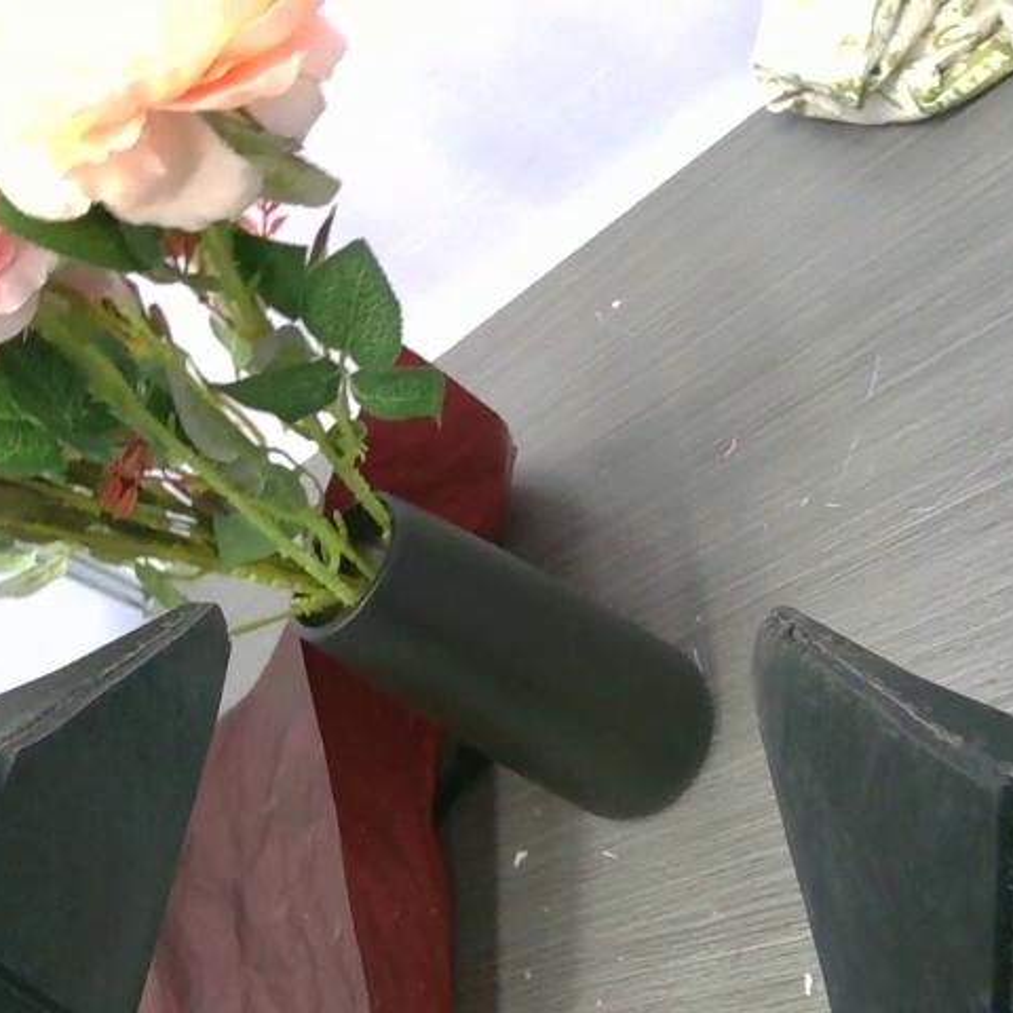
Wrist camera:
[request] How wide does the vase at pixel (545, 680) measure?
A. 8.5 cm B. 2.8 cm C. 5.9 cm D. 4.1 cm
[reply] A
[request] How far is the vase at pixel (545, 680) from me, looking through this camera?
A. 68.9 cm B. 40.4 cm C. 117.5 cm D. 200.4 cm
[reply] B
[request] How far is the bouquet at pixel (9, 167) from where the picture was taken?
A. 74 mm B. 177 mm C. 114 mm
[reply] B
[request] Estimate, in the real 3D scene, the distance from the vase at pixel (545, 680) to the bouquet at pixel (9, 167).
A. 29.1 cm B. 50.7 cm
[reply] A
